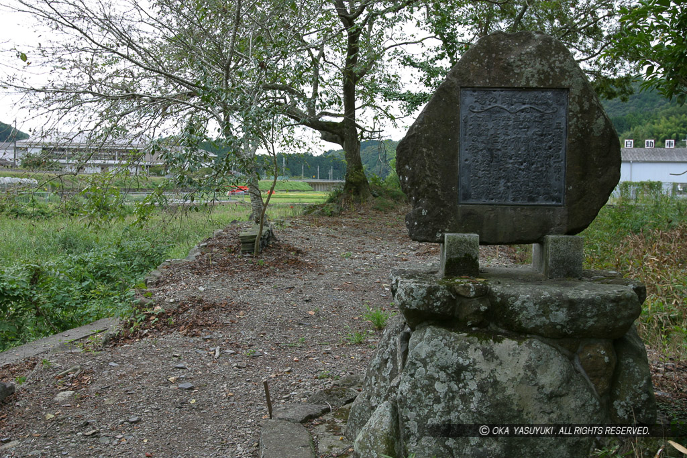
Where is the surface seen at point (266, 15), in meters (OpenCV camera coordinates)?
(-1.28, -3.51, 8.41)

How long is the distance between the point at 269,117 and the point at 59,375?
4365mm

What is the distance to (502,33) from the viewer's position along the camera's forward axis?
333cm

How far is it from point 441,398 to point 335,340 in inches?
113

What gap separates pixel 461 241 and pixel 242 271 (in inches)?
220

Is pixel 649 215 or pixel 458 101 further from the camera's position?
pixel 649 215

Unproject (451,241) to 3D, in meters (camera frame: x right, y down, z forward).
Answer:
(0.68, 0.08, 3.22)

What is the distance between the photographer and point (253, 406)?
4031mm

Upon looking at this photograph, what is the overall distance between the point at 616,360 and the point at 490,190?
1229 mm

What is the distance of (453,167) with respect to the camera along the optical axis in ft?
10.8

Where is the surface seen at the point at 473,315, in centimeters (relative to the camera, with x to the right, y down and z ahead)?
(73, 49, 287)

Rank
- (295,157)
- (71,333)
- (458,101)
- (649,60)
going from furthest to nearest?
(295,157)
(71,333)
(649,60)
(458,101)

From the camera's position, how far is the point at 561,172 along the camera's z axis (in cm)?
328

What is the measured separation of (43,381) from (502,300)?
12.7 feet

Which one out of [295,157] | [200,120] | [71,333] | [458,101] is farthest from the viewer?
[295,157]

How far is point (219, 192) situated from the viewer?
7328 mm

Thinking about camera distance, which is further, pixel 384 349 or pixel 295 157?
pixel 295 157

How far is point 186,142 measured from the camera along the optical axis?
269 inches

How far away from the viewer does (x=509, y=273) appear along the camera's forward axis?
3516mm

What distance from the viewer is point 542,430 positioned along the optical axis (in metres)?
2.71

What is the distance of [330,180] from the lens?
85.6 feet

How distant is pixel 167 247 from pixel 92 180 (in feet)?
10.9

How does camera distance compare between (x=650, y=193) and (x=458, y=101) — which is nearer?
(x=458, y=101)
